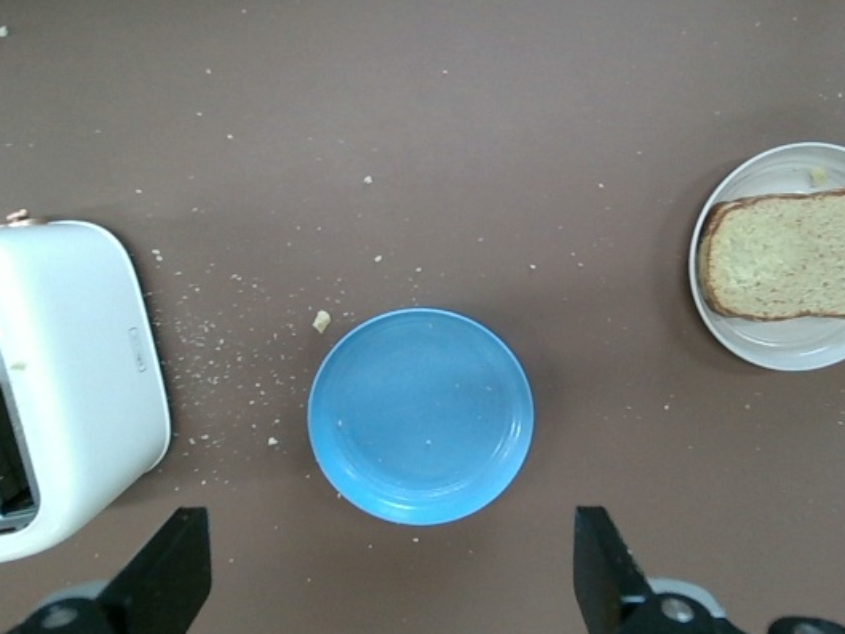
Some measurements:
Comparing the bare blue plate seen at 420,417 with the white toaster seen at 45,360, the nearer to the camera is the white toaster.
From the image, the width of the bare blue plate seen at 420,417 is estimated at 20 cm.
